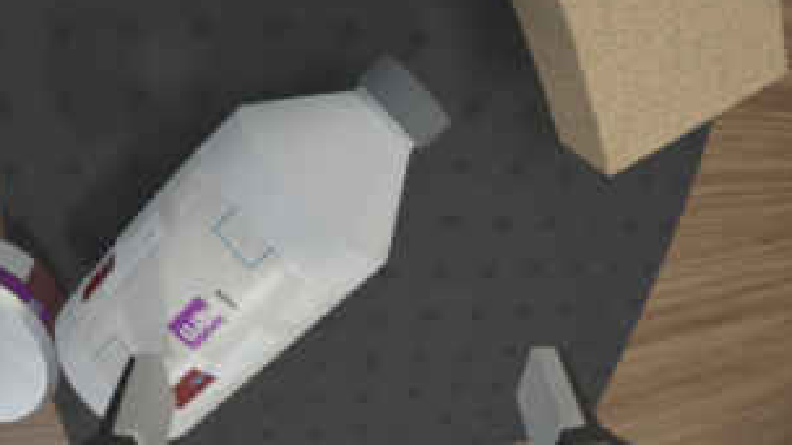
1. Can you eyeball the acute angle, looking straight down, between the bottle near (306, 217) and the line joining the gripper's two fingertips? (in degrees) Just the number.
42
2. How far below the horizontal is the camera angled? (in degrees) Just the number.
58
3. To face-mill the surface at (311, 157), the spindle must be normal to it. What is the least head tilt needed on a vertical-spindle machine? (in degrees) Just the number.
48
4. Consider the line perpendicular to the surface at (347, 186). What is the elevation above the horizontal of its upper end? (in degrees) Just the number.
53
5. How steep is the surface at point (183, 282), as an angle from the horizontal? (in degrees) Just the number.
32
